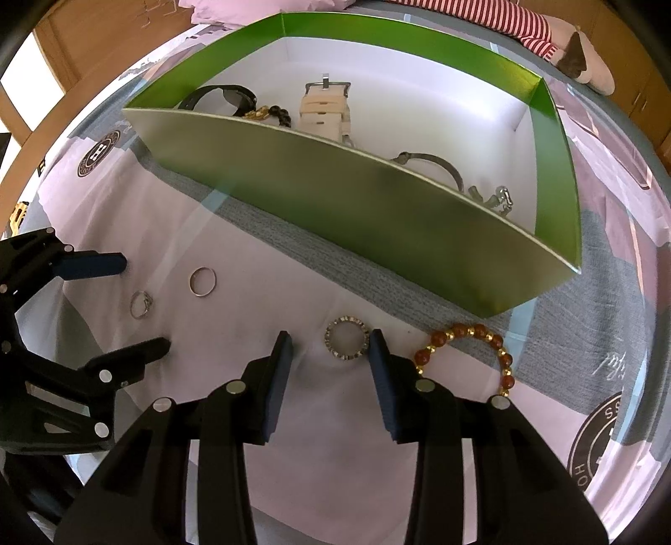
I need to know which of the surface at (x=408, y=60) and the surface at (x=191, y=346) is farther from the camera. surface at (x=408, y=60)
I need to know which of the surface at (x=235, y=351) and the surface at (x=460, y=232) is farther from the camera. surface at (x=235, y=351)
I need to know which of the surface at (x=539, y=320) and the surface at (x=444, y=398) is farther from the camera. surface at (x=539, y=320)
Compute the depth of the surface at (x=262, y=254) in camera coordinates. Give it in centimetres. Number only. 14.1
